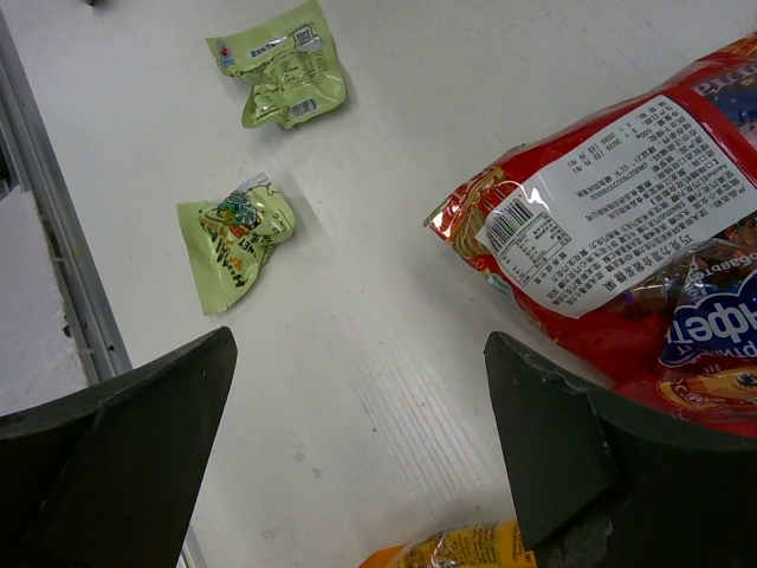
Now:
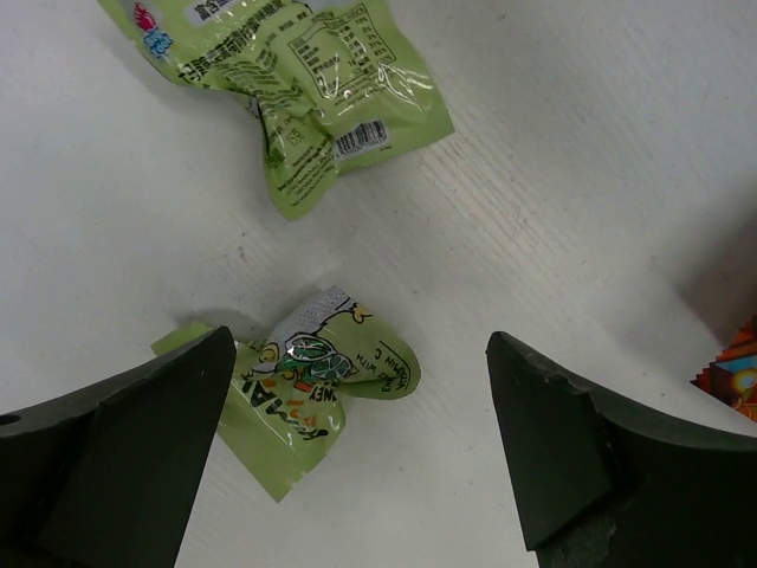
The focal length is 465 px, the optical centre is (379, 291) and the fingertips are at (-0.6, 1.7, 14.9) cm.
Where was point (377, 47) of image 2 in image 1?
[320, 65]
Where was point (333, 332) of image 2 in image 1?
[253, 195]
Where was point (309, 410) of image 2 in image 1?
[236, 252]
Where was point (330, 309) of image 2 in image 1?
[256, 183]
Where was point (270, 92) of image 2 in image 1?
[263, 81]
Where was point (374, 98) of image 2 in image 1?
[311, 86]
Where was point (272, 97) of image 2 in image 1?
[262, 82]
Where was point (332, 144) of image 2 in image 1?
[289, 110]
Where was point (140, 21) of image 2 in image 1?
[222, 52]
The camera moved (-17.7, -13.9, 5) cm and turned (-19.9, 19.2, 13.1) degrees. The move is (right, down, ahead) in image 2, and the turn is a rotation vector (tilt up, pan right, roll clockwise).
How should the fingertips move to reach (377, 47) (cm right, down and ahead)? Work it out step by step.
Same point in image 1: (320, 65)
Lens distortion: small
Without the rotation = (320, 65) rotated by (19.9, -19.2, -13.1) degrees = (-4, -196)
Shift in x = -4 − 377 = -381 px
Pixels from centre = -4 − 379 = -383 px
Depth = (focal length × move right − pixels from centre × move ahead) / shift = (465 × (-17.7) − (-383) × 5) / (-381) = (-8230.5 − (-1915)) / (-381) = -6315.5 / (-381) = 16.6 cm
Right of the camera = (x − centre x) × depth / focal length = (377 − 379) × 16.6 / 465 = -0.1 cm
Down from the camera = (y − centre y) × depth / focal length = (47 − 291) × 16.6 / 465 = -8.7 cm
Offset = (right, down, depth) − fingertips = (-0.1, -8.7, 16.6) − (-0.6, 1.7, 14.9) = (0.5, -10.4, 1.7) cm
Between the fingers? no
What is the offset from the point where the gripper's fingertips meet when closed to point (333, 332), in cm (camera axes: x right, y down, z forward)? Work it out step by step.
Same point in image 1: (253, 195)
Lens distortion: small
Without the rotation = (253, 195) rotated by (19.9, -19.2, -13.1) degrees = (-27, 32)
Shift in x = -27 − 333 = -360 px
Pixels from centre = -27 − 379 = -406 px
Depth = (focal length × move right − pixels from centre × move ahead) / shift = (465 × (-17.7) − (-406) × 5) / (-360) = (-8230.5 − (-2030)) / (-360) = -6200.5 / (-360) = 17.2 cm
Right of the camera = (x − centre x) × depth / focal length = (333 − 379) × 17.2 / 465 = -1.7 cm
Down from the camera = (y − centre y) × depth / focal length = (332 − 291) × 17.2 / 465 = 1.5 cm
Offset = (right, down, depth) − fingertips = (-1.7, 1.5, 17.2) − (-0.6, 1.7, 14.9) = (-1.1, -0.2, 2.3) cm
Between the fingers? no
